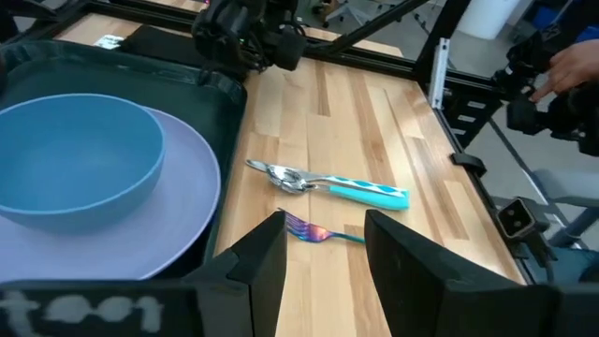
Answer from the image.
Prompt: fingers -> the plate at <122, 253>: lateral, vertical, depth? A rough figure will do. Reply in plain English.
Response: I'd say 18 cm left, 11 cm down and 14 cm forward.

